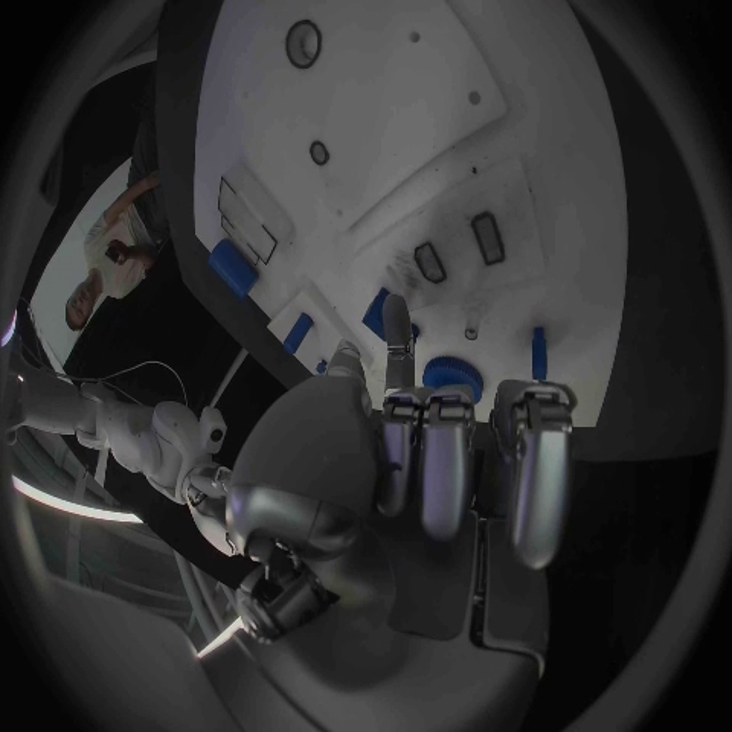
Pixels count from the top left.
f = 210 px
Query: Who's farther from the camera here, the point at x=231, y=235 or the point at x=443, y=296?
Result: the point at x=231, y=235
Query: how about the point at x=339, y=157, is it farther than 0.2 metres from the camera
Result: no
Query: Figure out the depth difference between the point at x=342, y=299 and the closer point at x=383, y=141
(in meters)
Result: 0.114 metres
Query: Depth reading at the point at x=389, y=159 in meters?
Result: 0.082 metres
